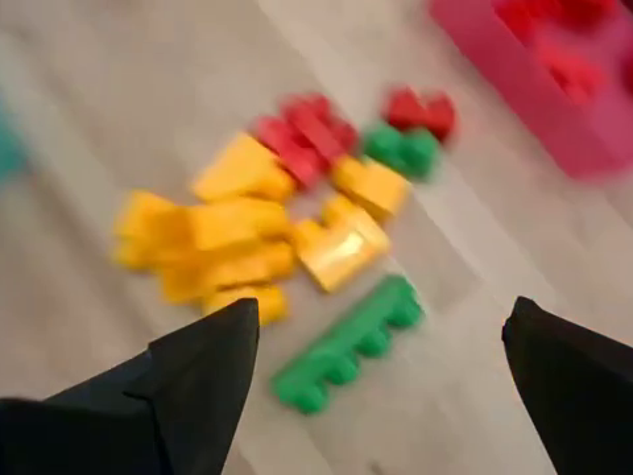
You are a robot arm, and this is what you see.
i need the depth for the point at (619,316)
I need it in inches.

13.5

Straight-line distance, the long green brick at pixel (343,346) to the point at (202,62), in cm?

27.8

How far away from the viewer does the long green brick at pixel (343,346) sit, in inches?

12.6

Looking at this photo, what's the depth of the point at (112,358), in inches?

13.4

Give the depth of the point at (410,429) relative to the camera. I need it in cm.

32.8

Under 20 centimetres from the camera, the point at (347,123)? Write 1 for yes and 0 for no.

0

